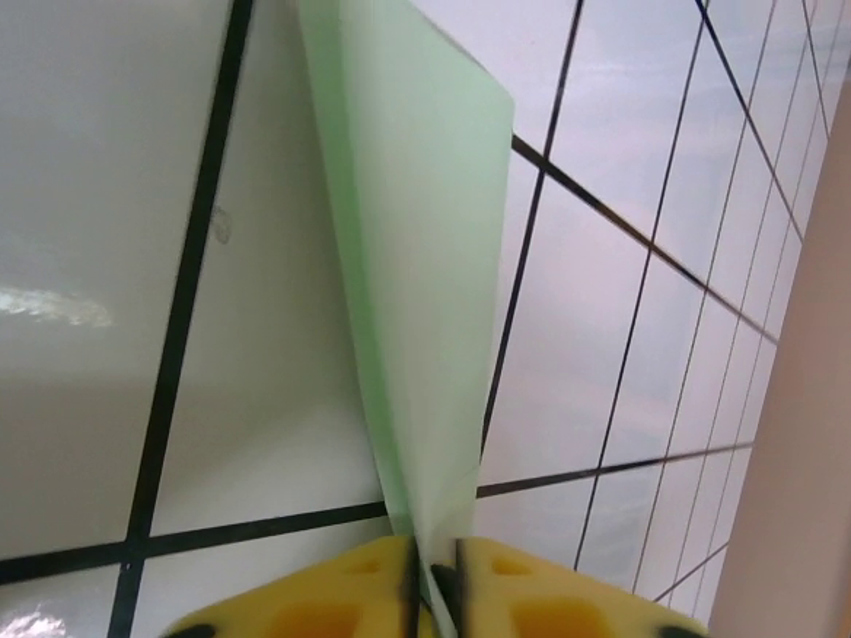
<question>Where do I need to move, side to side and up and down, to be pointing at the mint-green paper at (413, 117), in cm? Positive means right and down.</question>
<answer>-0.5, -6.3</answer>
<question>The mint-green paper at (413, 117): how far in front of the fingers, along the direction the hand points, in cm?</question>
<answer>6.3</answer>
